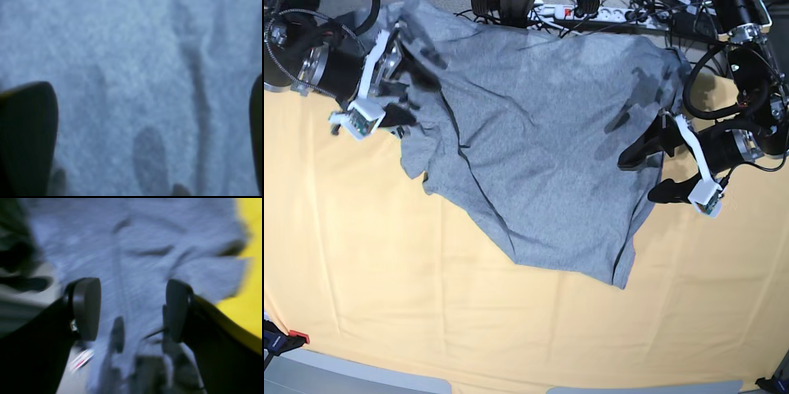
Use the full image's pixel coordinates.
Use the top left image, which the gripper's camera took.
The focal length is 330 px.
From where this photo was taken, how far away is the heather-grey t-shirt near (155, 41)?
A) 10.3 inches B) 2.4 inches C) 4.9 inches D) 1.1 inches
A
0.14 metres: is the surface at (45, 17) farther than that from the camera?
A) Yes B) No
A
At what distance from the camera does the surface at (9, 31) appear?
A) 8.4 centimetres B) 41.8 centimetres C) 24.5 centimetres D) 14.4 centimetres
C
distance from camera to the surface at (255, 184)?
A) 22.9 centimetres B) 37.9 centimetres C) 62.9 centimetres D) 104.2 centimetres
A
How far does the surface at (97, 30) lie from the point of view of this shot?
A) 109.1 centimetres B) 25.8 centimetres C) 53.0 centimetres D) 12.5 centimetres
B
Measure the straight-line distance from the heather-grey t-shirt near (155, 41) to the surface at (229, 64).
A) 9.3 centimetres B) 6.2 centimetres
B
